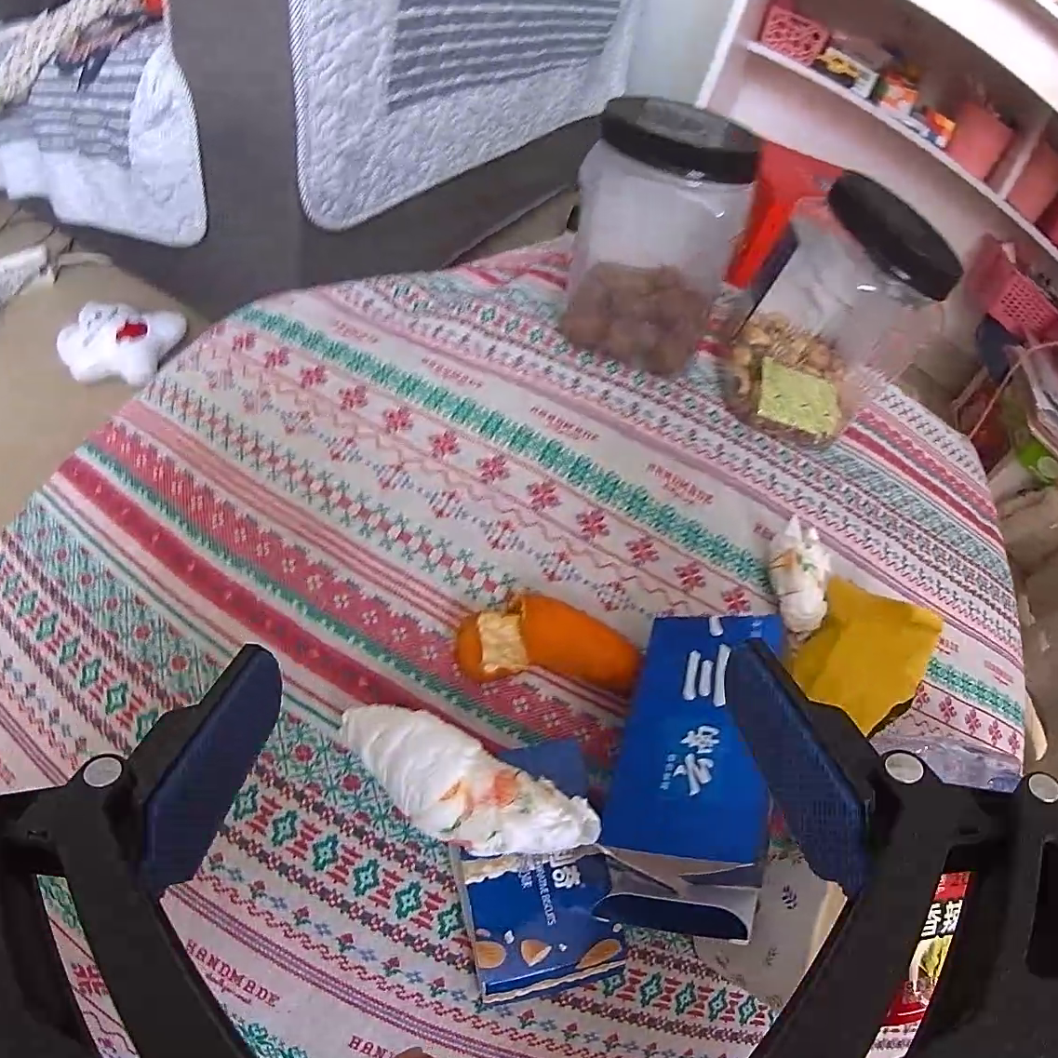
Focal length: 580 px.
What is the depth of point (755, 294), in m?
0.33
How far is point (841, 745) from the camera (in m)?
0.07
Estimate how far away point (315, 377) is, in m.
0.30
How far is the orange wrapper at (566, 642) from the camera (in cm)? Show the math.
True size ≈ 7.5 cm
Opposite edges: (455, 633), (636, 648)
Apparent size = sqrt((636 - 455)^2 + (648 - 633)^2) = 182 px
Distance = focal length * true size / apparent size = 580 * 7.5 / 182 = 23.9 cm
